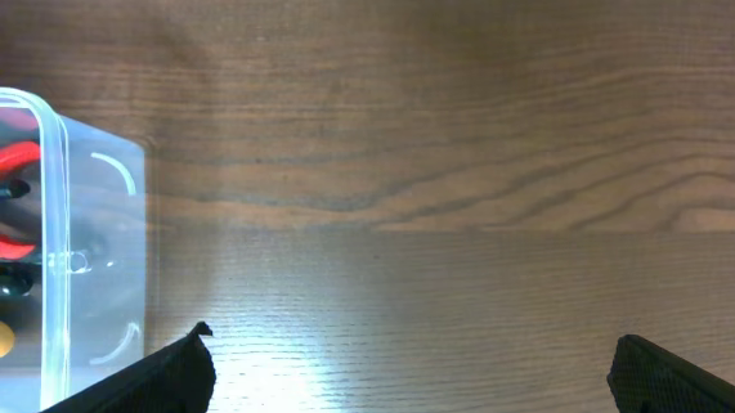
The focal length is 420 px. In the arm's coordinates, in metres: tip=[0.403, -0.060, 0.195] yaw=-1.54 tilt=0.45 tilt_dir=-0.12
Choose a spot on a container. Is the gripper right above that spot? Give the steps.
Container: at (77, 246)
Spot straight below the gripper: (389, 269)
Offset right in the image ~ -0.161 m
Offset up in the image ~ 0.021 m
Image right, in the arm's axes = (cos(yaw), sin(yaw)) = (cos(-1.54), sin(-1.54)) = (0.031, -1.000)
Image up, in the arm's axes = (-sin(yaw), cos(yaw)) = (1.000, 0.031)
Move = offset right * image right + offset up * image up = -0.161 * (0.031, -1.000) + 0.021 * (1.000, 0.031) = (0.016, 0.162) m
Goal = tip + move = (0.403, -0.060) + (0.016, 0.162) = (0.419, 0.102) m
Distance to move = sqrt(0.016**2 + 0.162**2) = 0.163 m
Lined up (within 0.02 m)? 0.163 >= 0.02, so no
